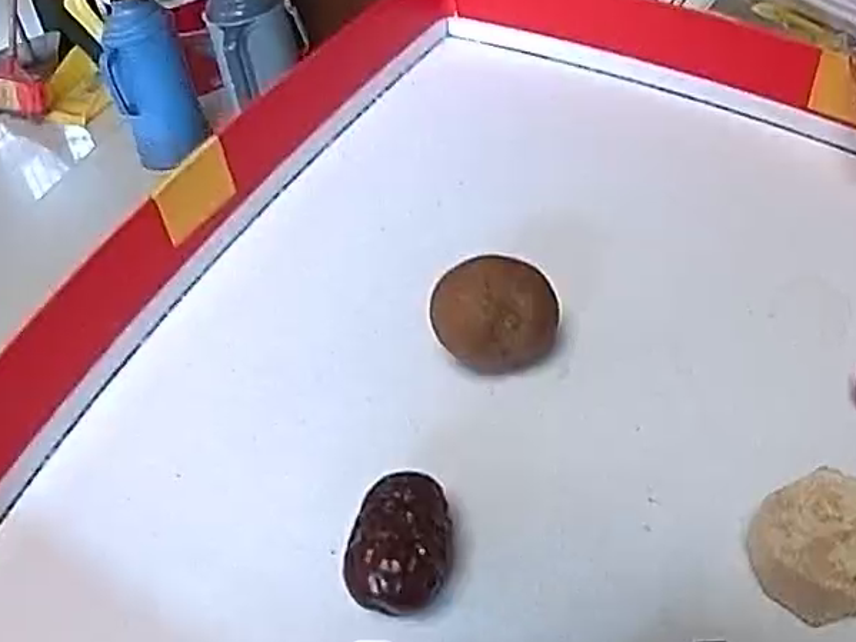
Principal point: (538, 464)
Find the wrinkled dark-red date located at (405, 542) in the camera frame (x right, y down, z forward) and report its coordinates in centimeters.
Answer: (-2.2, 1.6, 14.9)
